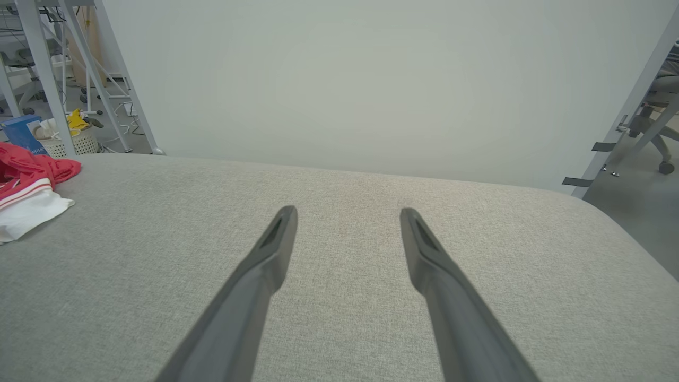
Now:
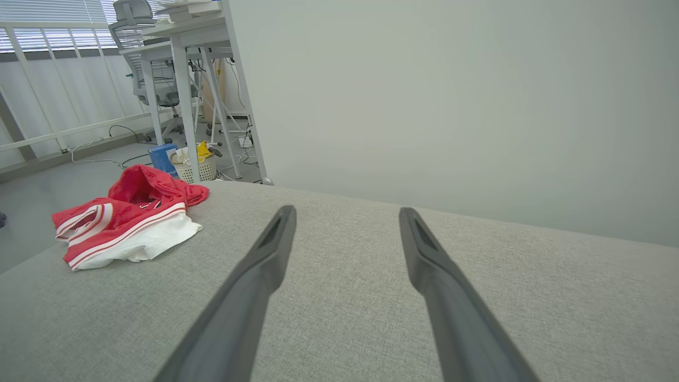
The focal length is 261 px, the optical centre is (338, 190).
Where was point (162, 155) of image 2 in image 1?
[21, 130]
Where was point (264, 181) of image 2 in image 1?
[154, 152]
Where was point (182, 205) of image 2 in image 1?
[46, 180]
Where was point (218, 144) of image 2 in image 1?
[98, 113]
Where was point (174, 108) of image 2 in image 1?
[30, 69]
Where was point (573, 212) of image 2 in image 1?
[429, 162]
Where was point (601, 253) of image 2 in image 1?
[430, 189]
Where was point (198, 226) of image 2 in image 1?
[69, 201]
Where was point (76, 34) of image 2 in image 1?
out of view
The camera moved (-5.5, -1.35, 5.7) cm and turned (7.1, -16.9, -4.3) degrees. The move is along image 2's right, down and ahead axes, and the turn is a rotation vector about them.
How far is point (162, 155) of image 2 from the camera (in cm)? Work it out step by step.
In image 1: (21, 130)
Lens distortion: too large to triangulate
Depth by eye ≈ 165.2 cm
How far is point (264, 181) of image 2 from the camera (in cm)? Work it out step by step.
In image 1: (154, 152)
Lens distortion: small
With the camera's turn undone = (154, 152) rotated by (-7.1, 16.9, 4.3) degrees = (255, 179)
Disparity in x = 255 - 264 = -9 px, too small to triangulate
Depth by eye ≈ 91.1 cm
